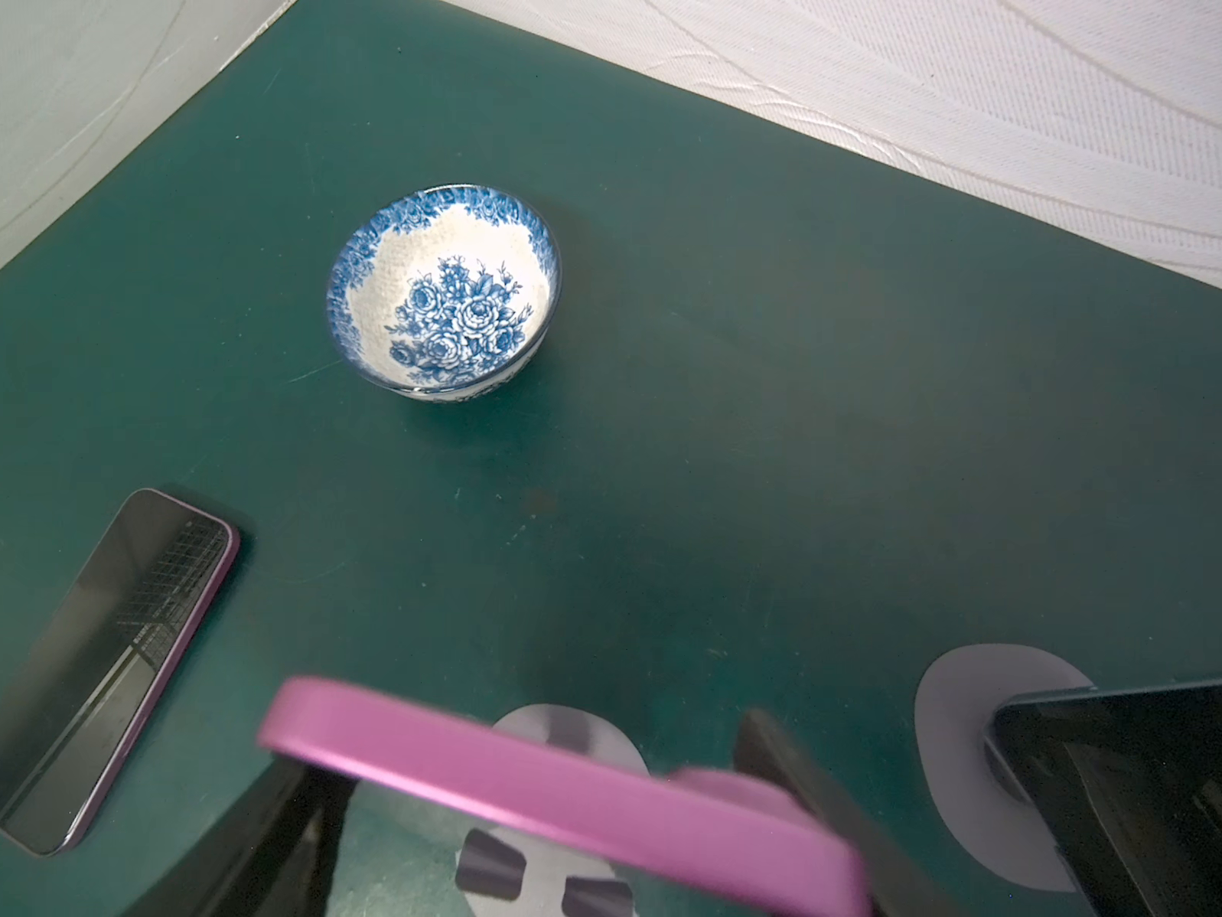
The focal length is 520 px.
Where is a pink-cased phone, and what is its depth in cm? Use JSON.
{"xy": [703, 827], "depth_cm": 5.1}
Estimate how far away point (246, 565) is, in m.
0.27
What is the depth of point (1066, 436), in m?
0.26
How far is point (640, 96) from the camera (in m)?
0.38
